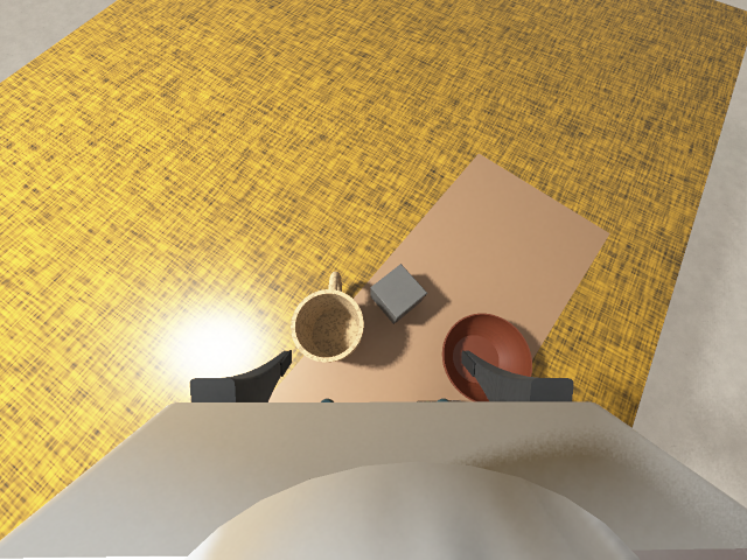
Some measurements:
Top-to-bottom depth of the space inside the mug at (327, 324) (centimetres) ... 6 cm
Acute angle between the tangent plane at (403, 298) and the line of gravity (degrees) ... 90 deg
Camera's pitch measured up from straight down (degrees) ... 18 deg
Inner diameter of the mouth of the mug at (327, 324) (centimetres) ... 6 cm
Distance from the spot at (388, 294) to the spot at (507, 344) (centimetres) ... 15 cm
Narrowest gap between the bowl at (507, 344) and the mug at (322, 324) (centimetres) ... 9 cm
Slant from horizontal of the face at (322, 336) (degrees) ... 0 deg
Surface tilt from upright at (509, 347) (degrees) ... 34 deg
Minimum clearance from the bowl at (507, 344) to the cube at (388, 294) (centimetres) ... 5 cm
